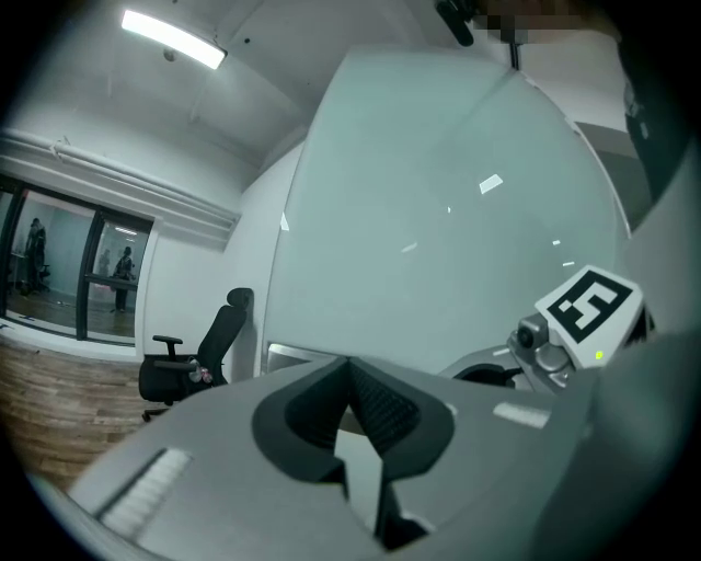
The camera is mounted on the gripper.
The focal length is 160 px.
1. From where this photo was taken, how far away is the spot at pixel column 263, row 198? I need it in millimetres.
About 1418 mm from the camera.
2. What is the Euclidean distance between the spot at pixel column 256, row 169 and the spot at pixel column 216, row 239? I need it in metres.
Close to 1.277 m.
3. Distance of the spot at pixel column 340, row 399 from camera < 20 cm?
yes
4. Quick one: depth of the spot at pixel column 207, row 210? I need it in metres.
Its depth is about 1.527 m.
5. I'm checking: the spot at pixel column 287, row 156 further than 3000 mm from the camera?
no
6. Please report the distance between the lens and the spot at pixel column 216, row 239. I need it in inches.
It's roughly 69.3 in from the lens.
